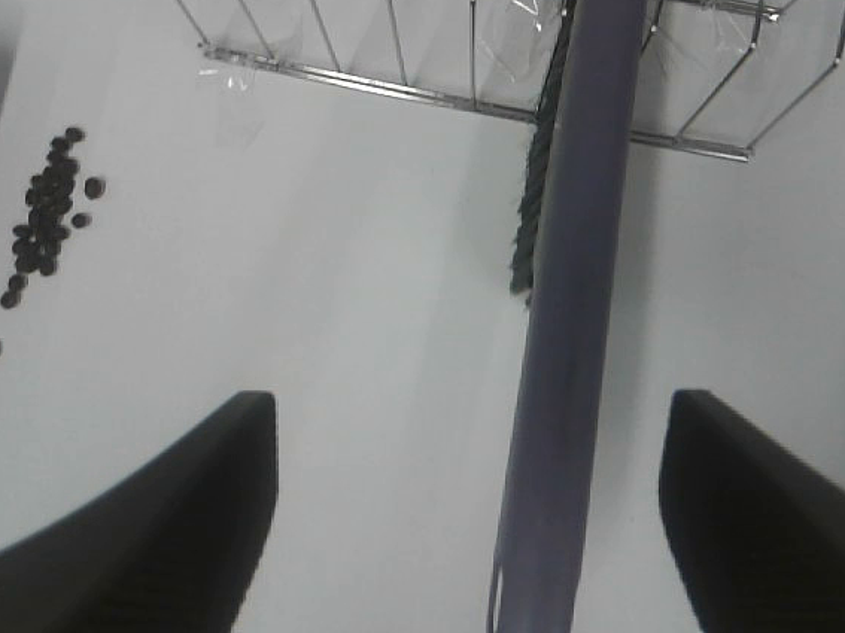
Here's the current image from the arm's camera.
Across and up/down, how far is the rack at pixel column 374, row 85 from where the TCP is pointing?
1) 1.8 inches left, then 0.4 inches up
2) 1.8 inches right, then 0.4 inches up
1) 1.8 inches left, then 0.4 inches up
